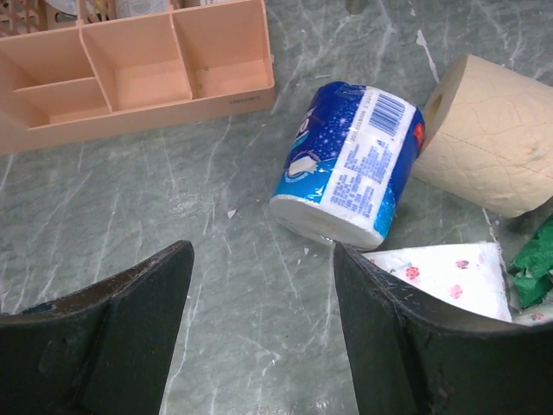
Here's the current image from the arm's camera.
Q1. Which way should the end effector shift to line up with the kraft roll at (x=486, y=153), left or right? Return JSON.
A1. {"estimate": "right"}

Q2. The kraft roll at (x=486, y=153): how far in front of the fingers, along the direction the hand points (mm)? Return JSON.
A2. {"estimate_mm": 127}

